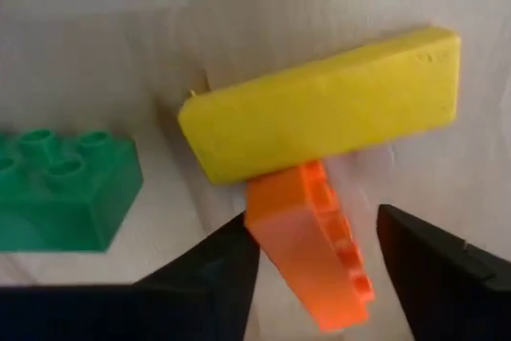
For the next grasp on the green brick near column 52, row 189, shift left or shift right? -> left
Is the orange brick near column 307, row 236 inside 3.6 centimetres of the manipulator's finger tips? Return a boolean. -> true
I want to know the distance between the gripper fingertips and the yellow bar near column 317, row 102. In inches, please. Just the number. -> 1.8
